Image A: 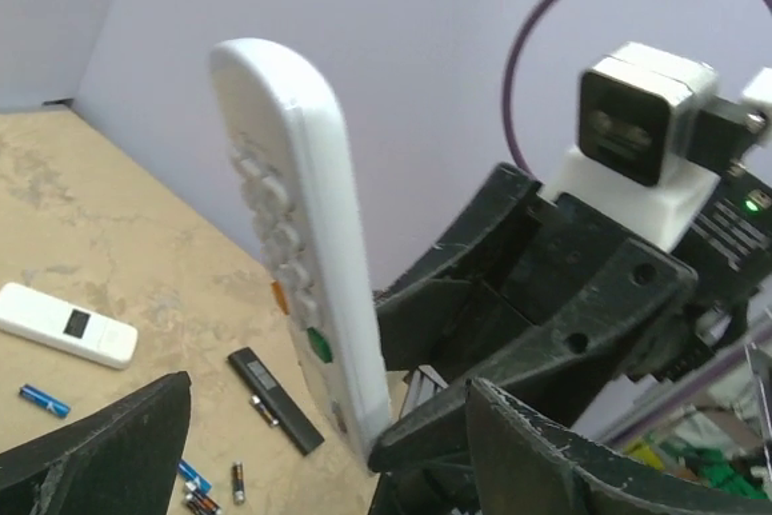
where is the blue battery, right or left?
Left.
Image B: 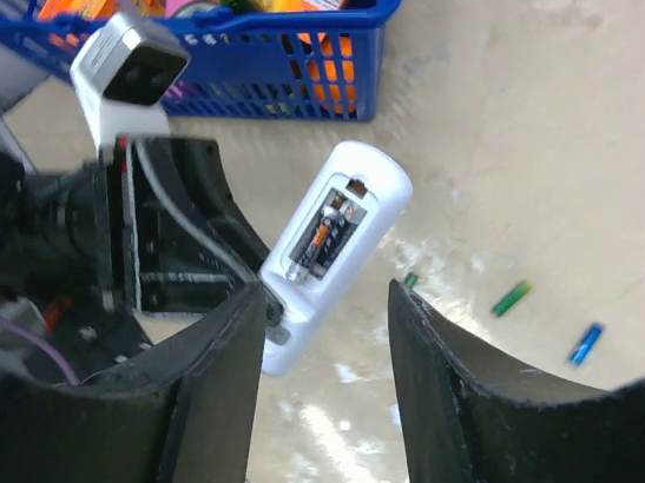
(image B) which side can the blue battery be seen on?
Right.
